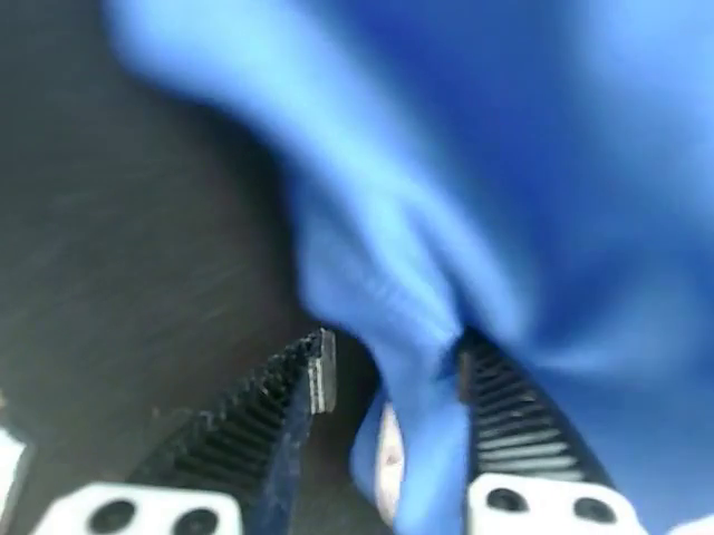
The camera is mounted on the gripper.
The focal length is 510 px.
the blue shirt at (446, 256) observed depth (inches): 5
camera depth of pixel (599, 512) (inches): 3
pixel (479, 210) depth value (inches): 5
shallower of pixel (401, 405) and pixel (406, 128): pixel (406, 128)
